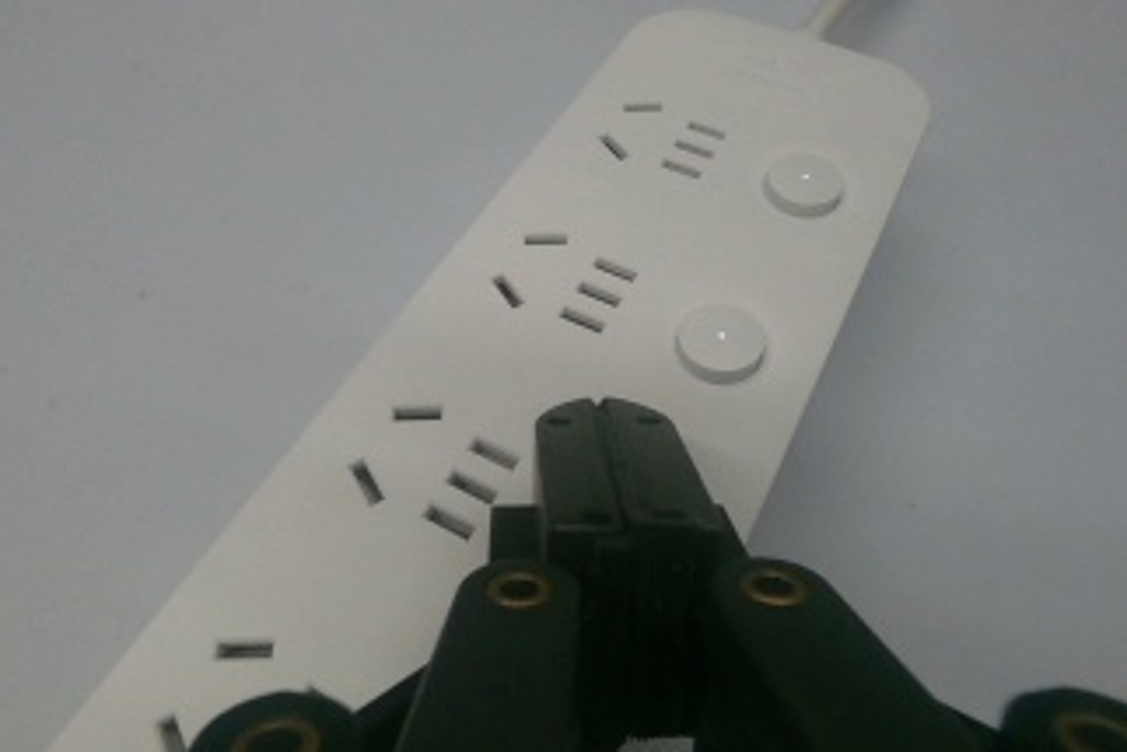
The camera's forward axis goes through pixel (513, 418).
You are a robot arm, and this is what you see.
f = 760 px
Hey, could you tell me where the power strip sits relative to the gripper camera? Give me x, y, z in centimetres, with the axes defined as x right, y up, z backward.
(2.3, 2.4, -13.3)
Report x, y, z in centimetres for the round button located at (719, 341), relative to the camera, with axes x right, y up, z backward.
(3.3, 1.3, -12.3)
